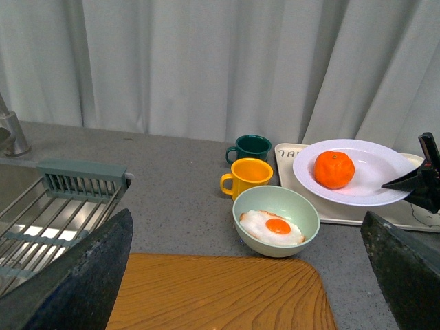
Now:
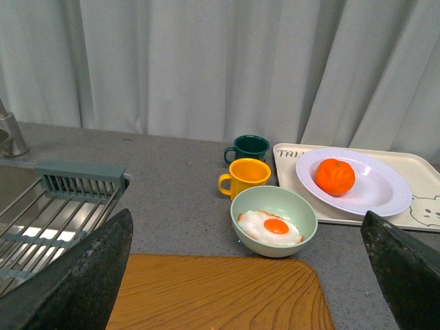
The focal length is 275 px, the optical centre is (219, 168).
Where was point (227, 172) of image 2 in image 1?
[229, 171]
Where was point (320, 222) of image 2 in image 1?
[322, 222]
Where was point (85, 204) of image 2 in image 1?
[86, 203]
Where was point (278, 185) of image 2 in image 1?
[279, 185]
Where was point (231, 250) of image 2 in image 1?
[233, 250]
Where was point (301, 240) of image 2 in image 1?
[303, 241]
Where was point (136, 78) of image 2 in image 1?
[138, 77]
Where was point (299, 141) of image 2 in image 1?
[301, 142]
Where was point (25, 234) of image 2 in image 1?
[26, 233]
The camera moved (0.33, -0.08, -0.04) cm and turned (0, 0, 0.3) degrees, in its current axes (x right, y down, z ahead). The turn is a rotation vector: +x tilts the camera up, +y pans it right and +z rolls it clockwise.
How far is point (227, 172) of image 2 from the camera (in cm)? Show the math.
In image 1: (229, 171)
Lens distortion: small
Corrected for the turn = (229, 171) rotated by (0, 0, -0.3) degrees = (229, 171)
Parallax in x = 229 - 227 = 2 px, too small to triangulate
Estimated depth ≈ 61.2 cm
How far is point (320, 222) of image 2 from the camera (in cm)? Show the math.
In image 1: (322, 222)
Lens distortion: small
Corrected for the turn = (322, 222) rotated by (0, 0, -0.3) degrees = (322, 221)
Parallax in x = 322 - 320 = 2 px, too small to triangulate
Estimated depth ≈ 49.8 cm
